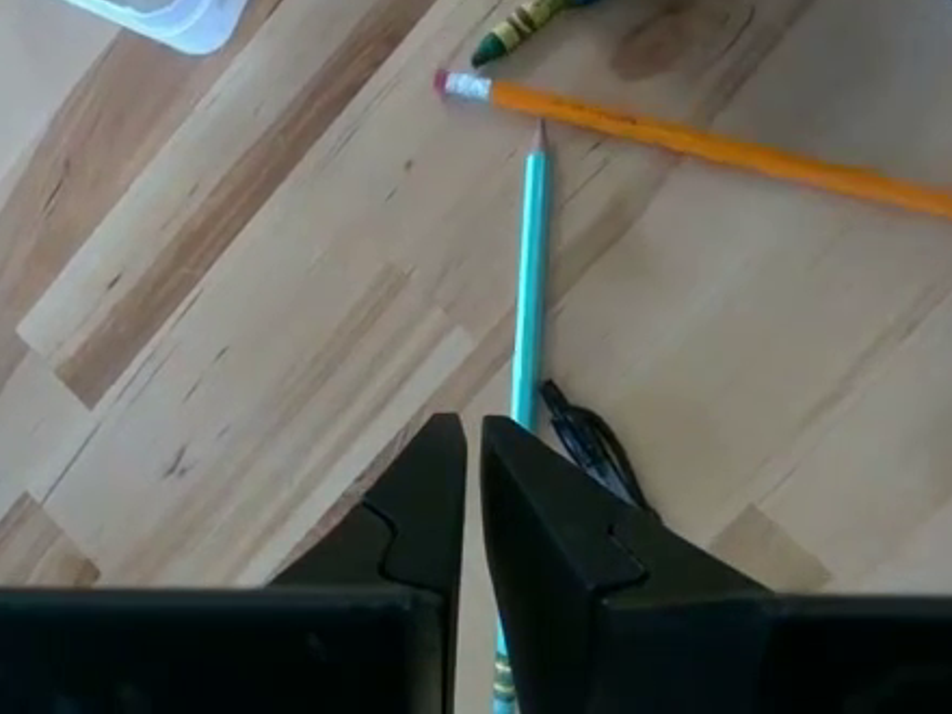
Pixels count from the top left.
Operator: Across the image, toward the orange pencil at (847,180), which way does the light blue pencil at (537,161) need to go? Left or right?
Robot: right
Operator: Which vertical direction in the frame moves the gripper toward the orange pencil at (847,180)?
Robot: up
Operator: With a forward move of 6 in, do the fingertips end up short of where they'd be level with the orange pencil at (847,180)? Answer yes or no.
Robot: no
Operator: Based on this camera view, which vertical direction (down or up) increases the gripper's clearance from the light blue pencil at (537,161)?
Robot: down
